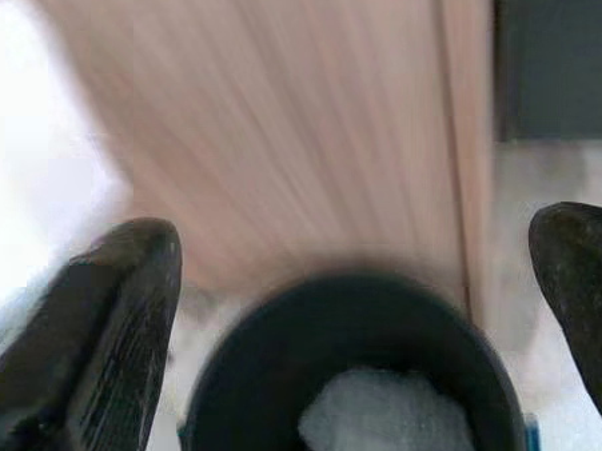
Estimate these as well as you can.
**Question:** Where in the image can you see the crumpled pale wad? Write 'missing' for anything that's not in the picture.
**Answer:** column 385, row 448

**Question:** how far away is the spot at pixel column 301, row 96 from the spot at pixel column 410, row 115
(Unit: inches) A rough figure will do. Just the number.
**Answer:** 3

